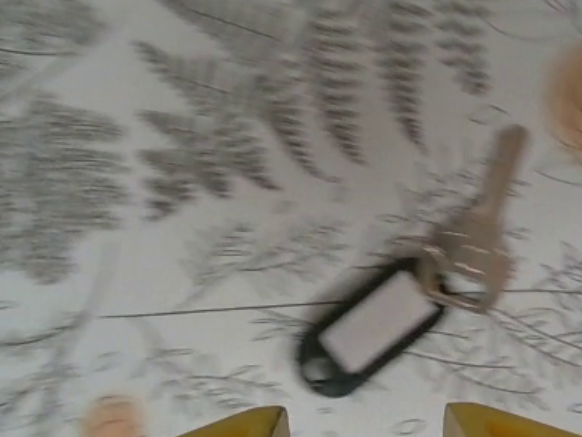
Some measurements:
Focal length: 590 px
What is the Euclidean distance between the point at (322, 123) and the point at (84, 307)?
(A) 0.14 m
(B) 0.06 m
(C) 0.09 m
(C)

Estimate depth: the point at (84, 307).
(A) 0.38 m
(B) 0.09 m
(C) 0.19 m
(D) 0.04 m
(C)

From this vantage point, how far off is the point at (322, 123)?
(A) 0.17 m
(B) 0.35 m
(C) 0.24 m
(A)

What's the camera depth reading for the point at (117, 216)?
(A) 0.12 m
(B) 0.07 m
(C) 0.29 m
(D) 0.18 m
(D)

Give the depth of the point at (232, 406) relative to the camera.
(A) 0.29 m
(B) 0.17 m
(B)

